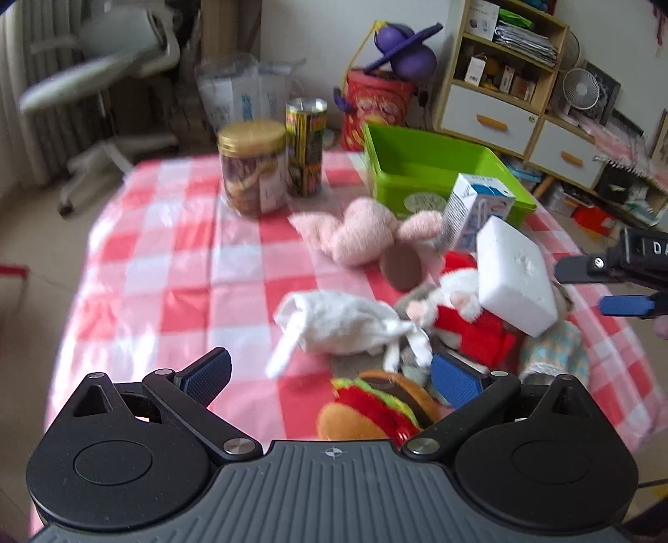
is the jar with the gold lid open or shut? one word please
shut
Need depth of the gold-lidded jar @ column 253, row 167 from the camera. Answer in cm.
33 centimetres
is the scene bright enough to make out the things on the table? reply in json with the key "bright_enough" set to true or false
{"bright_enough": true}
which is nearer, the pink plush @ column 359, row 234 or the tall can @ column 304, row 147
the pink plush
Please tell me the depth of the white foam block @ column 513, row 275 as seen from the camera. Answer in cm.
21 centimetres
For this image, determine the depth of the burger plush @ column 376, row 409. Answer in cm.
17 centimetres
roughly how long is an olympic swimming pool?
an olympic swimming pool is 50 metres long.
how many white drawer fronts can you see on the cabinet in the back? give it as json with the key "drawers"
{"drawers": 2}
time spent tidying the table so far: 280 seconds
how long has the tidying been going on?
280 seconds
